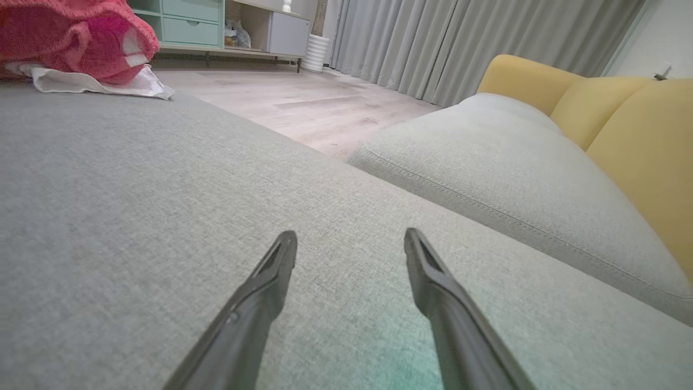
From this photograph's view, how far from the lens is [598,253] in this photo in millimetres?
335

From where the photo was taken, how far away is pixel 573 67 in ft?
8.333

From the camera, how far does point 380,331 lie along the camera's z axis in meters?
0.111

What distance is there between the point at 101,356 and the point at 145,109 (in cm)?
25.9

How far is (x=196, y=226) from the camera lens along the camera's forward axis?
136 millimetres

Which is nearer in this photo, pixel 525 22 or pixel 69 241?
pixel 69 241

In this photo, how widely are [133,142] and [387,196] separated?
19.9cm

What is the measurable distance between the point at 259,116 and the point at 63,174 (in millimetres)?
1426

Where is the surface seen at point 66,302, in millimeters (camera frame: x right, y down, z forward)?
(-100, 31, 90)

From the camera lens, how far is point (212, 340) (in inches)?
2.44

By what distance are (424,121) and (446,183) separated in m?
0.265

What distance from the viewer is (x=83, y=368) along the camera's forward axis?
76mm

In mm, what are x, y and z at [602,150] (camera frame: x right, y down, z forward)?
(948, -243, 951)

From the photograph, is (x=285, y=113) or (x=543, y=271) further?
(x=285, y=113)

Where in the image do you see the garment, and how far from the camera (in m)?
(75, 38), 0.233 m

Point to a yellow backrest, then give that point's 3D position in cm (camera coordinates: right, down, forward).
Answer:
[622, 124], at (98.9, -33.1, 91.0)

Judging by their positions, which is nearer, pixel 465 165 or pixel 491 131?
pixel 465 165

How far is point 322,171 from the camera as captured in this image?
0.238 meters

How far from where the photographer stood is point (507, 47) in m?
2.721
